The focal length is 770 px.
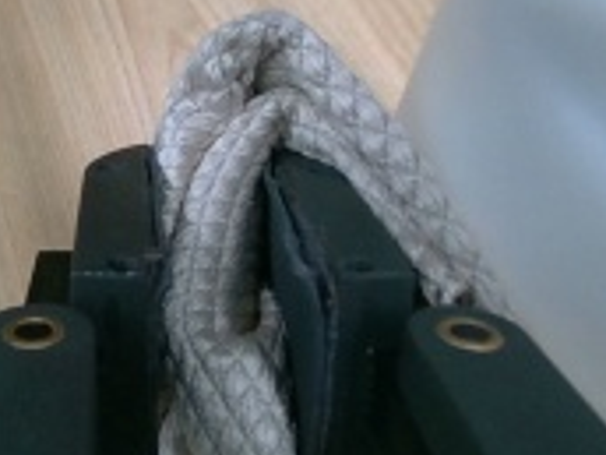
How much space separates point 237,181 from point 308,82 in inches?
0.67

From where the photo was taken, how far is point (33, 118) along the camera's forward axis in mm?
203

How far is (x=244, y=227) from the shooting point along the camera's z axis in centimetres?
9.1

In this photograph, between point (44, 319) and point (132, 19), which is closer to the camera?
point (44, 319)

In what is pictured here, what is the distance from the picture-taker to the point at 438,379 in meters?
0.066

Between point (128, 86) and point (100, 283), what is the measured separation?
0.494 feet

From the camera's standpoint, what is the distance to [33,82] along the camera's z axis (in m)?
0.208

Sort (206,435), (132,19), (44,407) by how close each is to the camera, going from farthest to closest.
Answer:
1. (132,19)
2. (206,435)
3. (44,407)

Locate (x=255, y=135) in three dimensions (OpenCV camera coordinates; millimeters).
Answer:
(-6, -11, 94)

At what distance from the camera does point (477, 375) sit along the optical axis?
67 millimetres

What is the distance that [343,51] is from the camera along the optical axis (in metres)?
0.224

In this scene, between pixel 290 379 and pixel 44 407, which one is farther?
pixel 290 379

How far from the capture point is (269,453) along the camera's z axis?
0.078 m

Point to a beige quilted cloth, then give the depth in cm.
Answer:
(280, 93), 9.9 cm

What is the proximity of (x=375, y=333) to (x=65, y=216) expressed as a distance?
0.134 metres

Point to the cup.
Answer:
(593, 199)

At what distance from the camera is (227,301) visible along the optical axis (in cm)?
8.7

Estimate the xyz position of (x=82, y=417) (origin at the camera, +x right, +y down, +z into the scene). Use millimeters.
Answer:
(-17, 14, 57)
